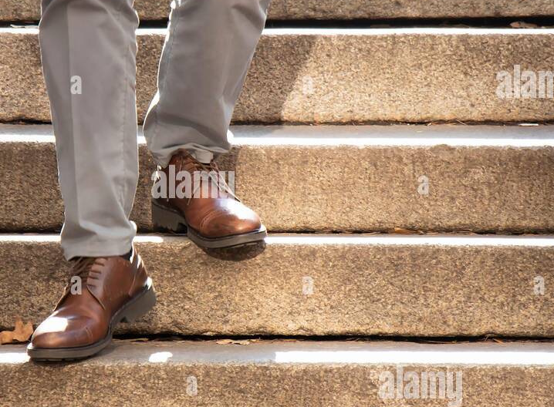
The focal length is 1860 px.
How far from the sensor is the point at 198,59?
14.5ft

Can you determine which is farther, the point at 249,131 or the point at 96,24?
the point at 249,131

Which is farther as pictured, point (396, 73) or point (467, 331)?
point (396, 73)

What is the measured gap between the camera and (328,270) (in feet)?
15.4

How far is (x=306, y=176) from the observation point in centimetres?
505

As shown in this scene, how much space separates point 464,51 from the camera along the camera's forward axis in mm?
5496

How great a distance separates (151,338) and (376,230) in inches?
29.1

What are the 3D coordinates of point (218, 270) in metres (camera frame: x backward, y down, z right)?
(-4.69, 0.17, -0.15)

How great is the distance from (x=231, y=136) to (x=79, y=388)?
0.95 metres

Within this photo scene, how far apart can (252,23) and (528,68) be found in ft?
4.13

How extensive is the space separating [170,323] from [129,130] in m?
0.64

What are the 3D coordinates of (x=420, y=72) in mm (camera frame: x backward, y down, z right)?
(-5541, -390, 427)

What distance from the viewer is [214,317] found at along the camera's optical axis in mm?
4710

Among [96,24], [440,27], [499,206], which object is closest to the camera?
[96,24]

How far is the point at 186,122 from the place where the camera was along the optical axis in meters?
4.61

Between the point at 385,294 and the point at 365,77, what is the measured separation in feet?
3.50

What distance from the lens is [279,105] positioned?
5607 mm

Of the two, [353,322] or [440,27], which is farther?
[440,27]

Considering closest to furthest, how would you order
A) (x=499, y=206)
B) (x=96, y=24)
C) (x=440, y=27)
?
(x=96, y=24)
(x=499, y=206)
(x=440, y=27)

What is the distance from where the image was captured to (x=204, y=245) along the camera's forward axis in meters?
4.56

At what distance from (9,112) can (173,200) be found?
98 centimetres

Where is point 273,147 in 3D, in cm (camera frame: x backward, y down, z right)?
(-505, -15, -1)

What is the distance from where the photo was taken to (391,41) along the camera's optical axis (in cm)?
555
